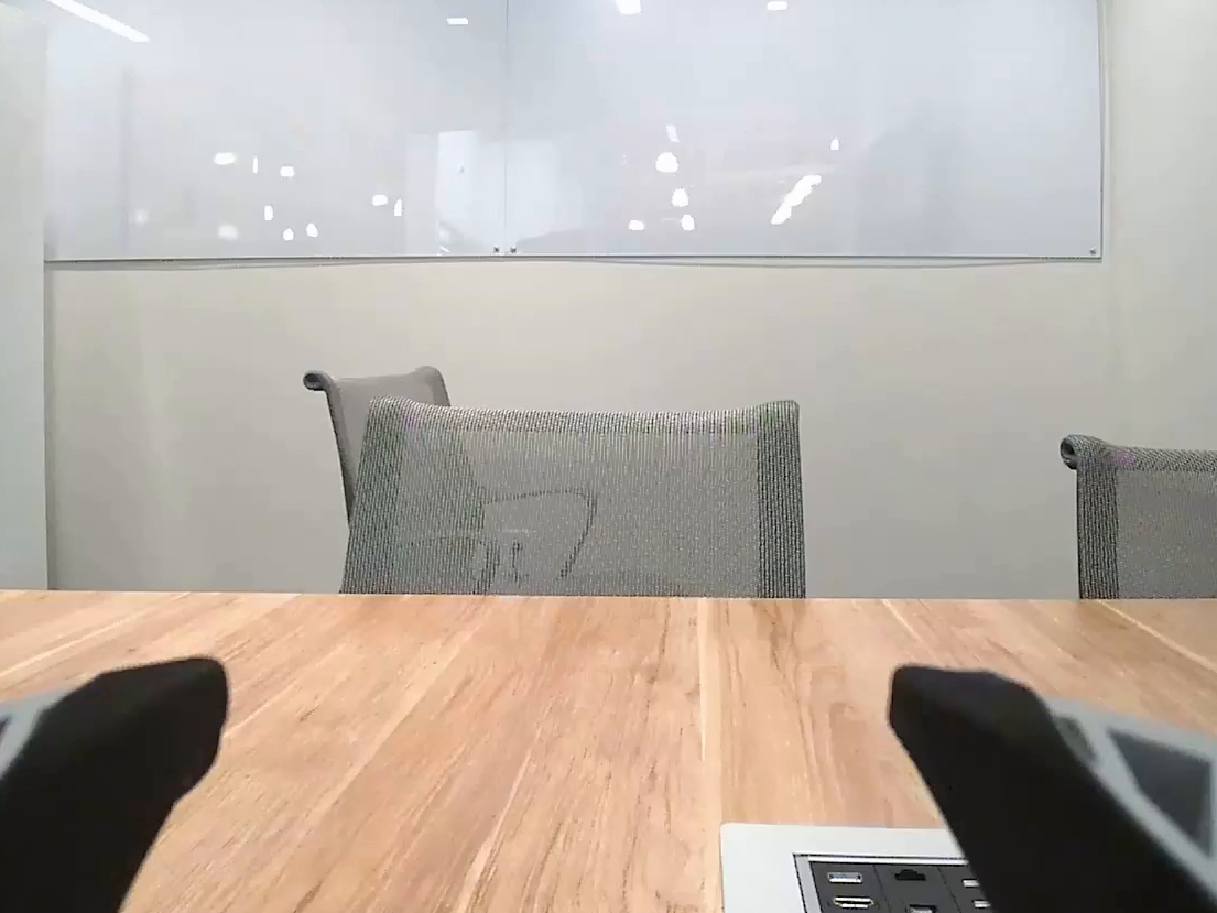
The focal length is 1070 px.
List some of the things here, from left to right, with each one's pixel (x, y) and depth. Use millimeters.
- gray mesh chair: [349, 401], 1813 mm
- gray mesh chair: [447, 499], 1097 mm

